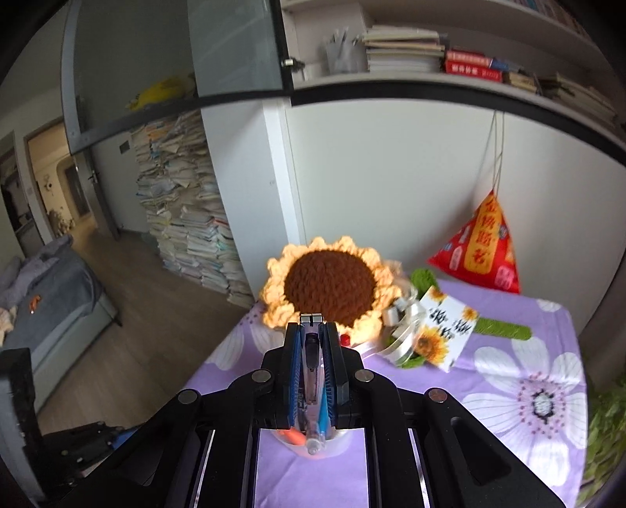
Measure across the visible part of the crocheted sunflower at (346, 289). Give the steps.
Actual span ~ 18.8 cm
Edge pixels: (269, 273), (393, 300)
Span in pixels = sqrt((393 - 269)**2 + (300 - 273)**2) = 127 px
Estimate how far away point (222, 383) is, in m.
0.282
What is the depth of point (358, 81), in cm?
41.8
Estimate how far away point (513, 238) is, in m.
0.434
